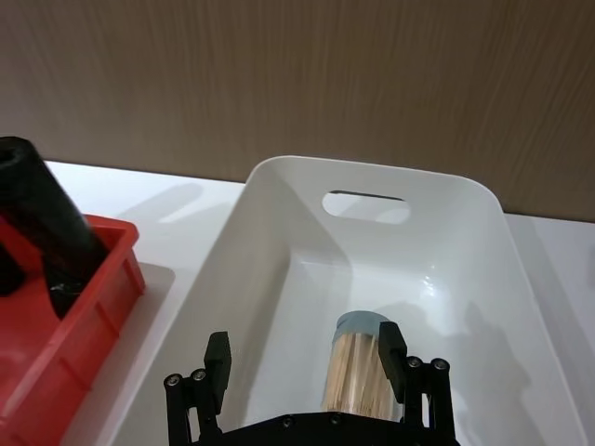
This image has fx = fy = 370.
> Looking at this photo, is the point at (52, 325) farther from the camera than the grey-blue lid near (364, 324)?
yes
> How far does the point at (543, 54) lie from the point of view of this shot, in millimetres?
330 mm
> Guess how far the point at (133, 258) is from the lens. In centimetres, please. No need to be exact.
33 cm
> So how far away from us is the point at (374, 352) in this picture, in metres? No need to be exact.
0.26 m
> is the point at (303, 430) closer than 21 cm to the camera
yes
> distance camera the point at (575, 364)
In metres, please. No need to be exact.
0.31 m
